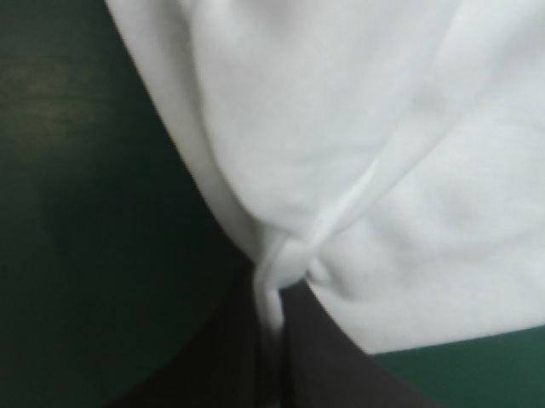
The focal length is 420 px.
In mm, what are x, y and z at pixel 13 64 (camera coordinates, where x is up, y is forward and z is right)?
(25, 90, -54)

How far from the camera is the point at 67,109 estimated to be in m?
0.10

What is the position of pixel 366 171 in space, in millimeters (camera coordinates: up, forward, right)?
(3, 116, 27)

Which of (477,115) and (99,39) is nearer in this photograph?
(99,39)

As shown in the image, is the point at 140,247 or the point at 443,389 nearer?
the point at 140,247

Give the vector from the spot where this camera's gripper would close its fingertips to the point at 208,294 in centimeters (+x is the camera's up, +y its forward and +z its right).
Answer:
(-0.1, 0.2, -1.9)

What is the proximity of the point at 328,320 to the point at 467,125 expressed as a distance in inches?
2.78

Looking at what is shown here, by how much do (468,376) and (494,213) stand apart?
62mm

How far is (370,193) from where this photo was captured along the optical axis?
4.60 inches

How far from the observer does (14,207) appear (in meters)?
0.10

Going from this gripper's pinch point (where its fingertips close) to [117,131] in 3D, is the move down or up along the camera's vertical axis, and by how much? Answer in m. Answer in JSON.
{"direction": "up", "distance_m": 0.044}

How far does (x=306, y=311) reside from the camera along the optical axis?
89mm

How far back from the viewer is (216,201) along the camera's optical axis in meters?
0.11

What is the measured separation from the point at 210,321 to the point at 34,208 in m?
0.05

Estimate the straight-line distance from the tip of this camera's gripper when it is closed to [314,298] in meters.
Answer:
0.03

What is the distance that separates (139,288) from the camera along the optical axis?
0.12m

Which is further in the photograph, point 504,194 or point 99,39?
point 504,194

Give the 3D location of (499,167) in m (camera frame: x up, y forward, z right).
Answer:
(0.005, 0.122, 0.066)

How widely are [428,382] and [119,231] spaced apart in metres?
0.12

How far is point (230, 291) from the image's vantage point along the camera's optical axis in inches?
3.86

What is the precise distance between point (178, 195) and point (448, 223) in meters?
0.08

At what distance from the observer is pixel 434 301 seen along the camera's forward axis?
12.9 cm

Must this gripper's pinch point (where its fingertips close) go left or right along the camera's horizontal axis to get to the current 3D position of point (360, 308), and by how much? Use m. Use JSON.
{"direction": "right", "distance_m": 0.026}

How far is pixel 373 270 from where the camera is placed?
0.403 feet

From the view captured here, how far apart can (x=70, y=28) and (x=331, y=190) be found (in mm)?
73
